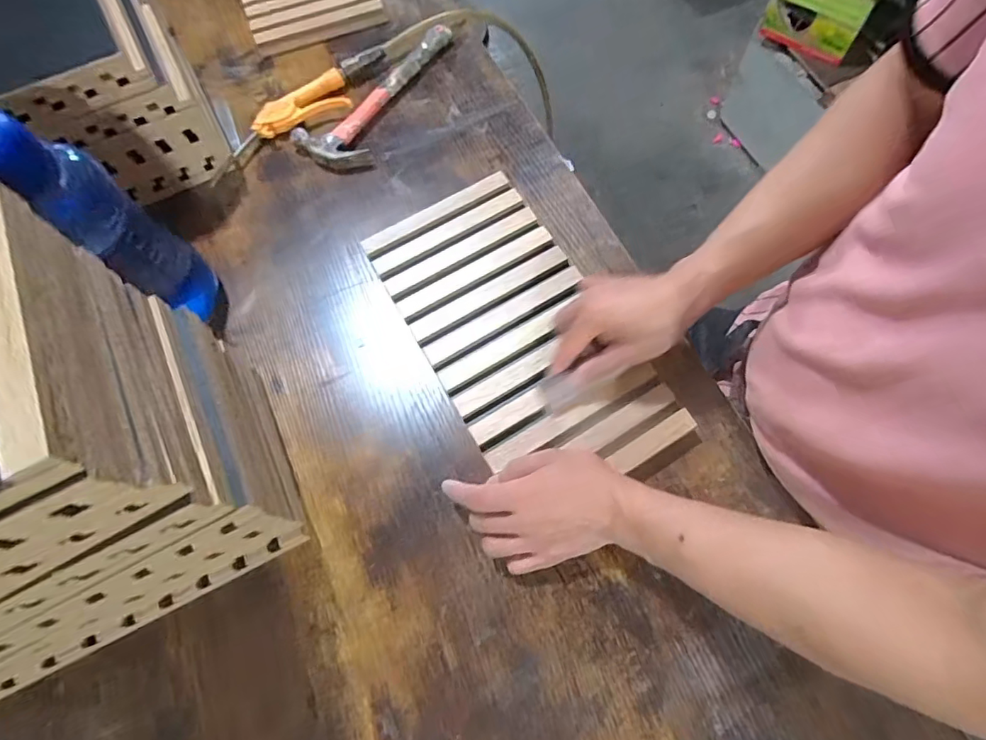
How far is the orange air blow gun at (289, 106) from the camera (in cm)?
67.4
